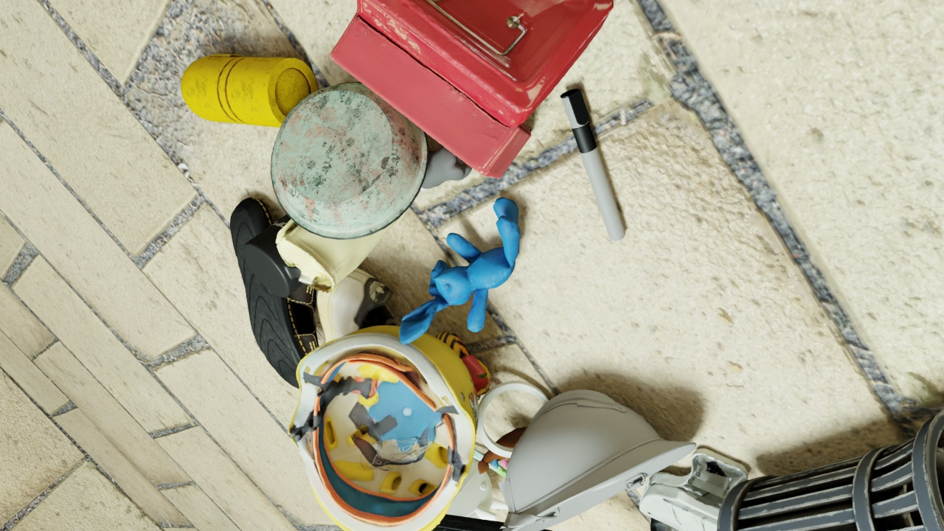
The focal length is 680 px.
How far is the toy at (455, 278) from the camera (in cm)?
69.4
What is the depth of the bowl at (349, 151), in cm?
63.1
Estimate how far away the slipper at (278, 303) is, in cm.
90.1
